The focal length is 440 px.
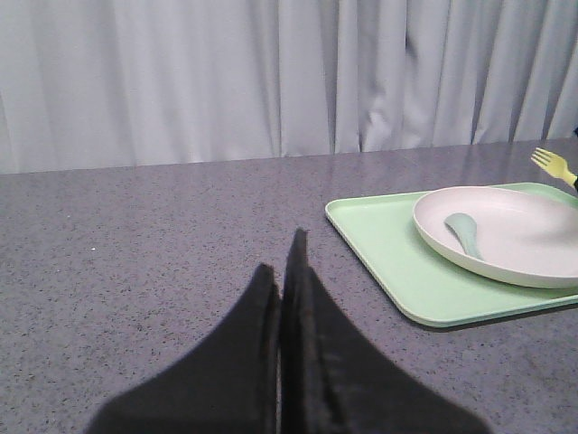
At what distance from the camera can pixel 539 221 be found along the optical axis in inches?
23.22

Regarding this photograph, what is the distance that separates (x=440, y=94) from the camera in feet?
2.901

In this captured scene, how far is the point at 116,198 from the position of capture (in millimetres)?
650

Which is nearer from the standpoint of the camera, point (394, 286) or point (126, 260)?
point (394, 286)

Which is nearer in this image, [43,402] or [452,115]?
[43,402]

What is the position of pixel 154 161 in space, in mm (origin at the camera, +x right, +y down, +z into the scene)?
(-239, -63, 787)

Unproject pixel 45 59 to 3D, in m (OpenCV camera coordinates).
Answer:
(-0.369, -0.208, 0.675)

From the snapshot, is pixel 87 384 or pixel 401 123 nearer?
pixel 87 384

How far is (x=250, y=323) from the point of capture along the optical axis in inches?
3.44

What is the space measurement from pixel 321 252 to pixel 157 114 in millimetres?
408

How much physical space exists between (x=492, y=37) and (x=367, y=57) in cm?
26.0

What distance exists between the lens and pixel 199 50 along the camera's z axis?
0.731m

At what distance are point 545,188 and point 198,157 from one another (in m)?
0.582

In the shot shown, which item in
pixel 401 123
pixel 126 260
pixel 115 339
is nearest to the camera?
pixel 115 339

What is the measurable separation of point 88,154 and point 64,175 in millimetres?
52

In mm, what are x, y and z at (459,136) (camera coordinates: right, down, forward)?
(358, -126, 939)

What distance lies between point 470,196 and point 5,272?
1.919 feet

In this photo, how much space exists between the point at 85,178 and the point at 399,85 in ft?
1.913

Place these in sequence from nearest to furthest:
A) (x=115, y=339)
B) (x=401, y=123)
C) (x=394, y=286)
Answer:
(x=115, y=339)
(x=394, y=286)
(x=401, y=123)

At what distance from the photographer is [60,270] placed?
476 millimetres

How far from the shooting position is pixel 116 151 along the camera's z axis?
76.1 centimetres

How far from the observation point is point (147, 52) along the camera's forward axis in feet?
2.338

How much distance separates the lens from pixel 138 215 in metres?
0.600
